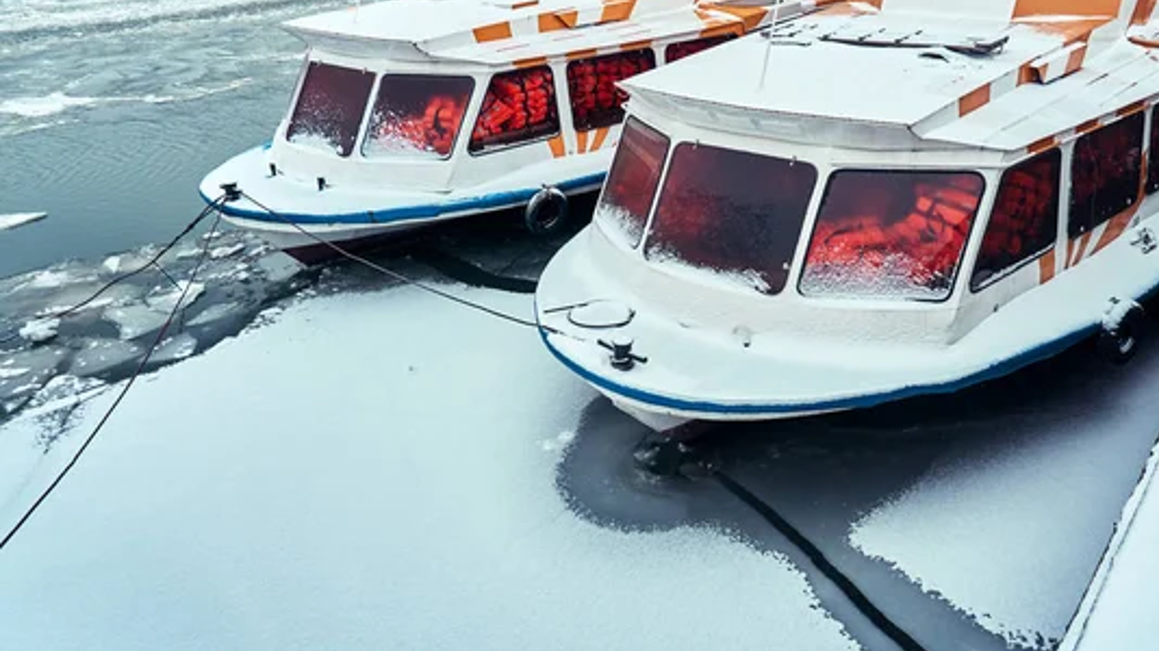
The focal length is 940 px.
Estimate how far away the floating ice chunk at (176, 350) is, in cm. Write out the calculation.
Opposite edges: (148, 358), (197, 344)
Actual size: about 32.8 cm
Size in pixels = sqrt((197 - 148)^2 + (358 - 344)^2) = 51 px
Distance = focal length * actual size / size in pixels = 940 * 32.8 / 51 = 604.5 cm
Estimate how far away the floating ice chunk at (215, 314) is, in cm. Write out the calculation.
Opposite edges: (184, 323), (244, 305)
Actual size: about 43.7 cm
Size in pixels = sqrt((244 - 184)^2 + (323 - 305)^2) = 63 px
Distance = focal length * actual size / size in pixels = 940 * 43.7 / 63 = 652.0 cm
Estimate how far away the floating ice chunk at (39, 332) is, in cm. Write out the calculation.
Opposite edges: (18, 333), (57, 328)
Actual size: about 26.2 cm
Size in pixels = sqrt((57 - 18)^2 + (333 - 328)^2) = 39 px
Distance = focal length * actual size / size in pixels = 940 * 26.2 / 39 = 631.5 cm
